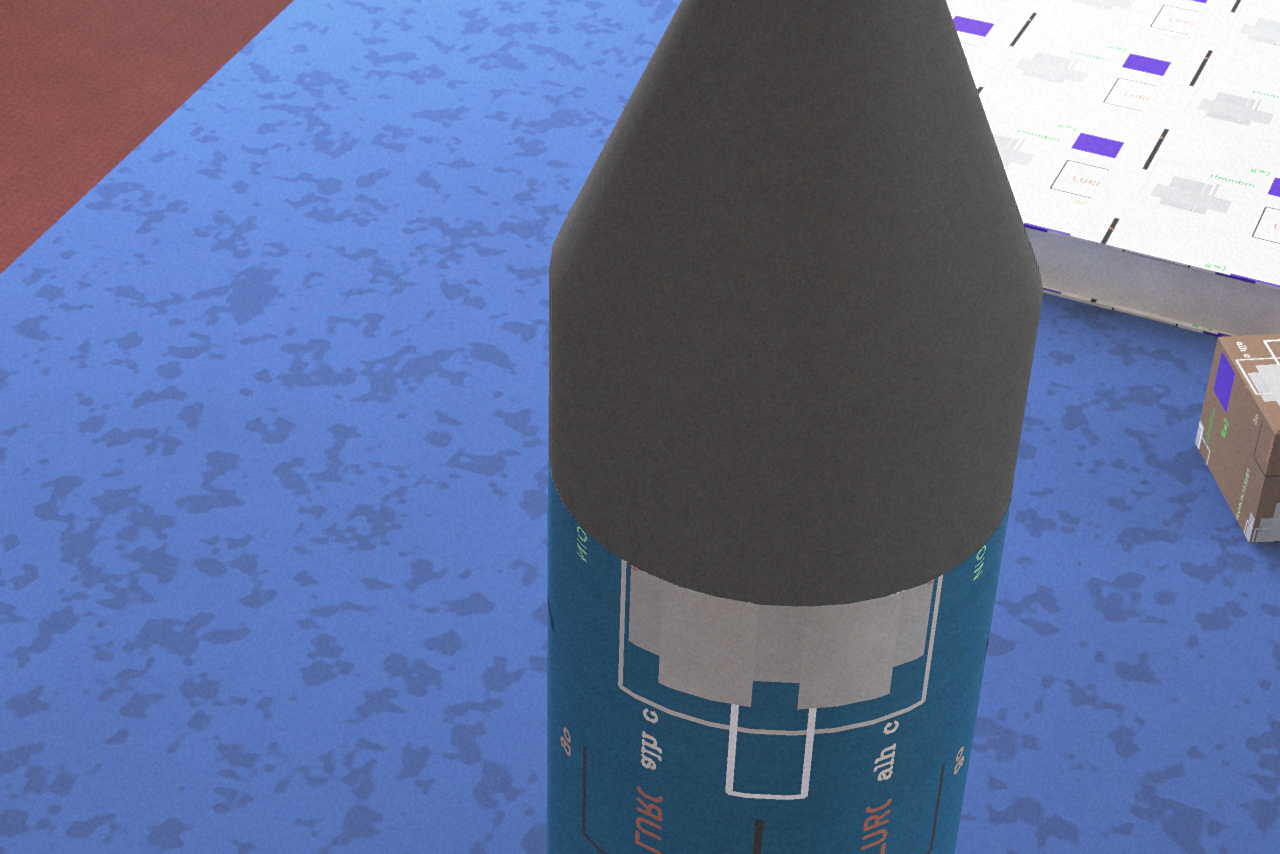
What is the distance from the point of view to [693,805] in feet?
1.196

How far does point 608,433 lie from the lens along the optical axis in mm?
333

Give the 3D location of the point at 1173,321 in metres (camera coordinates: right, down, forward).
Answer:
(0.161, -0.032, 0.673)

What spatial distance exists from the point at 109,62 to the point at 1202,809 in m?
1.831

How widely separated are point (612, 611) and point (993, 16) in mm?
488

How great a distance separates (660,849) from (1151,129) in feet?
1.385

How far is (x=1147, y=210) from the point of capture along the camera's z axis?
0.684 metres

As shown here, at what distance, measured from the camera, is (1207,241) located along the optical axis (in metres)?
0.670

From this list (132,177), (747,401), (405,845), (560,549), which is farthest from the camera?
(132,177)

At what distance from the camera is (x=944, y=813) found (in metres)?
0.385

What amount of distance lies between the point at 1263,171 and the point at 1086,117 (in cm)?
6.0

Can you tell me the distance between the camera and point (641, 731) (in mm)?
361

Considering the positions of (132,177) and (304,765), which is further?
(132,177)

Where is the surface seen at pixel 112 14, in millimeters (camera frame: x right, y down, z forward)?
(-531, -415, 2252)

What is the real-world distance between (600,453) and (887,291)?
52mm

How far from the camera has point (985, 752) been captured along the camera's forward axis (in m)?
0.524

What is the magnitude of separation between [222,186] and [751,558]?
1.416 feet

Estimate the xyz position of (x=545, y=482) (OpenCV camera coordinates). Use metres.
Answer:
(-0.025, 0.015, 0.603)

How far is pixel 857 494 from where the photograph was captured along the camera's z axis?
0.324 m

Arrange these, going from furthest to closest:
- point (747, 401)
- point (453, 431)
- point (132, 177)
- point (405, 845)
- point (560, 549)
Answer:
point (132, 177) > point (453, 431) > point (405, 845) > point (560, 549) > point (747, 401)

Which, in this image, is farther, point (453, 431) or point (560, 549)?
point (453, 431)

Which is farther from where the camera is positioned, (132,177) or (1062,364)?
(132,177)

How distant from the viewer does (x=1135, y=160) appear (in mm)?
709
